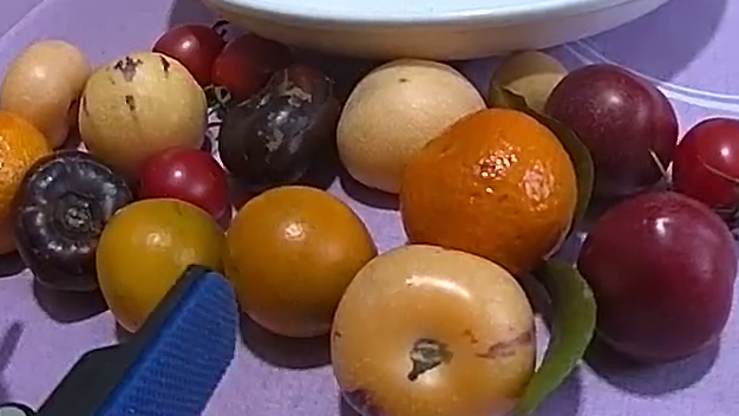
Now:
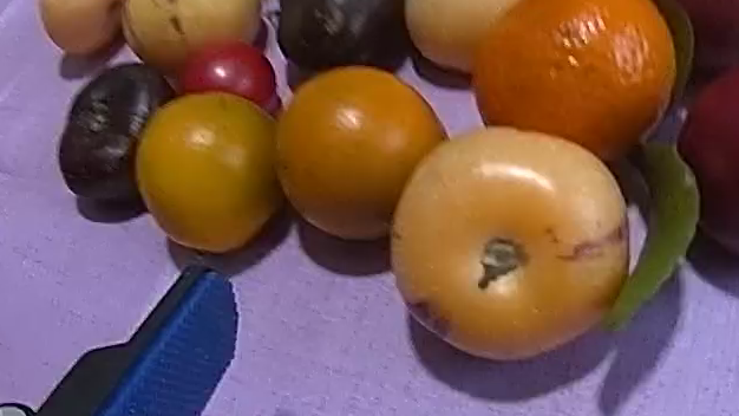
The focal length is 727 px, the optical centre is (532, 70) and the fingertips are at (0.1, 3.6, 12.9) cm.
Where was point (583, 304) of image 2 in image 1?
[496, 395]
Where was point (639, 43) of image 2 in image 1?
[546, 176]
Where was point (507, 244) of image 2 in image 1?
[433, 343]
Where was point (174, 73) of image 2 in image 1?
[130, 176]
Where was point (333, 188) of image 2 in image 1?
[278, 290]
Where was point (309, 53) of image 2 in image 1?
[250, 168]
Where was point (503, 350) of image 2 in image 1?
out of view
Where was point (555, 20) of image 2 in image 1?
[473, 154]
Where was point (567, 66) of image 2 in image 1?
[483, 194]
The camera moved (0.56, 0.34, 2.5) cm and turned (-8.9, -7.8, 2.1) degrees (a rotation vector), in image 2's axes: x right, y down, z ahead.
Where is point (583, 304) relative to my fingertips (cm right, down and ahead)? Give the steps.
Match in image 1: (496, 395)
Lens distortion: too large to triangulate
Depth by eye: about 12.3 cm
Right of the camera = (x - centre x) * depth / focal length = (583 - 532) * 12.3 / 727 = 0.9 cm
Down from the camera = (y - centre y) * depth / focal length = (304 - 70) * 12.3 / 727 = 4.0 cm
From the fingertips = (right, down, depth) - fingertips = (0.9, 4.0, 12.3) - (0.1, 3.6, 12.9) = (0.8, 0.4, -0.6) cm
If I closed now, would that point be between the fingertips? yes
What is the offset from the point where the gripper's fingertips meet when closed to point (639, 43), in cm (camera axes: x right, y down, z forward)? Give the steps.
Match in image 1: (546, 176)
Lens distortion: too large to triangulate
Depth by eye: about 14.9 cm
Right of the camera = (x - centre x) * depth / focal length = (639 - 532) * 14.9 / 727 = 2.2 cm
Down from the camera = (y - centre y) * depth / focal length = (43 - 70) * 14.9 / 727 = -0.6 cm
From the fingertips = (right, down, depth) - fingertips = (2.2, -0.6, 14.9) - (0.1, 3.6, 12.9) = (2.1, -4.2, 2.0) cm
If I closed now, would that point be between the fingertips? no
